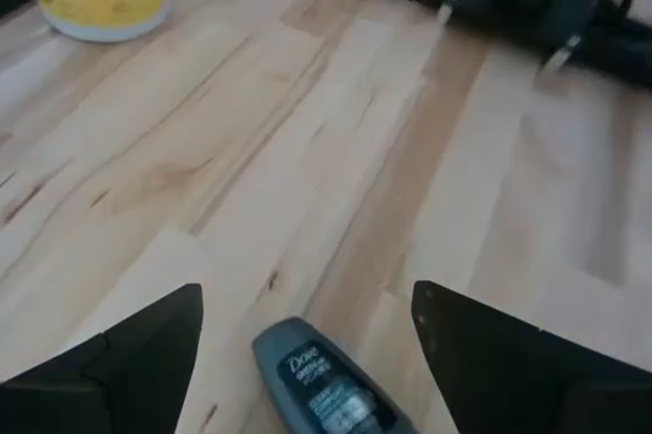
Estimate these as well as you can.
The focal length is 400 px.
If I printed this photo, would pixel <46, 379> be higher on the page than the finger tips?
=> No
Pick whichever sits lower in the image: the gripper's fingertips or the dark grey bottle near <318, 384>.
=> The dark grey bottle near <318, 384>
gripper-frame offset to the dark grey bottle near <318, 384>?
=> Right: 0.8 cm, then down: 6.8 cm, then forward: 4.0 cm
